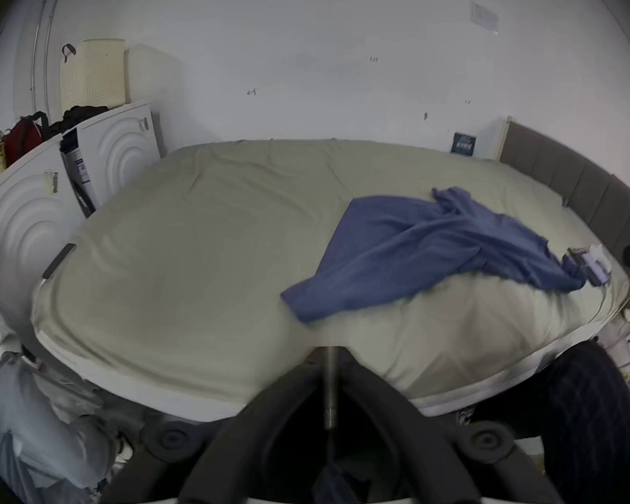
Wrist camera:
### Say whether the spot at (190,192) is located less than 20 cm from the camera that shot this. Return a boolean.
False

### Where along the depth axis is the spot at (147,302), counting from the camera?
28.6 cm.

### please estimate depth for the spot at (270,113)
102.9 cm.

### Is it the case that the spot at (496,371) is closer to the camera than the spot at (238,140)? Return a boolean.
True

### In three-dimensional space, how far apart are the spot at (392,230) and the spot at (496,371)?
29.7 cm.

